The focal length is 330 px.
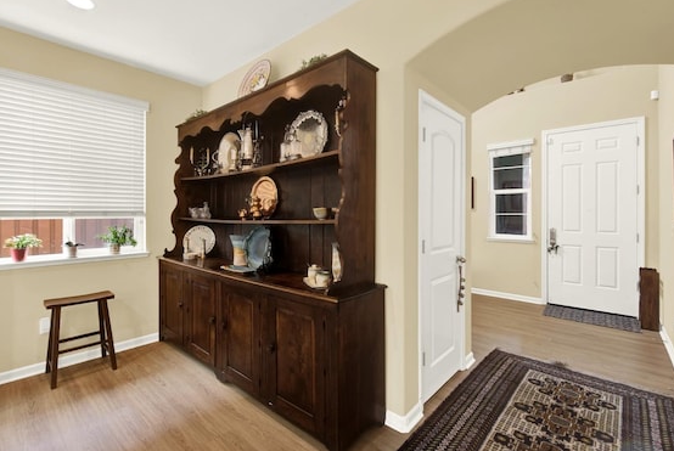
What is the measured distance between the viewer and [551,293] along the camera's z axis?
4.77 m

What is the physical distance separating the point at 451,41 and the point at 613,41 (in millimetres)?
955

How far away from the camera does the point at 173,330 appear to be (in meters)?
3.11

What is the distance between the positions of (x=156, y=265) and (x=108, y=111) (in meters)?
1.56

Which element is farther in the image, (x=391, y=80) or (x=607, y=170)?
(x=607, y=170)

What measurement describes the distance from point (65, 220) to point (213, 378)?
196 centimetres

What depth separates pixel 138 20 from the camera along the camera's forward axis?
2329 mm

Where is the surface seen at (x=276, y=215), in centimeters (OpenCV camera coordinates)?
(-50, -8, 267)

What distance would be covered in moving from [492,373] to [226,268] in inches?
90.7

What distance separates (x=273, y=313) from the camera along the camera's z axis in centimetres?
207

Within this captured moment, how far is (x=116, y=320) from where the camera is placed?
3062 millimetres

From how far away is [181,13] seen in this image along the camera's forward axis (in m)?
2.27

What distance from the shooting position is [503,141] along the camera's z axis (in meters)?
5.12

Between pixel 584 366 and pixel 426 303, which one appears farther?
pixel 584 366

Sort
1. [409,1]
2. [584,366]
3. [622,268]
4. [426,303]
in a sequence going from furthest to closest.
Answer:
[622,268], [584,366], [426,303], [409,1]

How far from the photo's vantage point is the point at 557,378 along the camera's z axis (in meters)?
2.71

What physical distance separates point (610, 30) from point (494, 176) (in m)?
3.56

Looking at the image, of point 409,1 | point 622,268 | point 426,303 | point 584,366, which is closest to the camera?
point 409,1

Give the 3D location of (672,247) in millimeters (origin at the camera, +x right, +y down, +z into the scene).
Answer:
(3106, 197, 3222)

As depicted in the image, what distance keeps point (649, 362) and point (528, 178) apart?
2.70 m

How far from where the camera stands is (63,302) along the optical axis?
250 centimetres

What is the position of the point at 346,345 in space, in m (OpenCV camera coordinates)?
(0.04, 0.64, 1.78)

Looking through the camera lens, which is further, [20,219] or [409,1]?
[20,219]
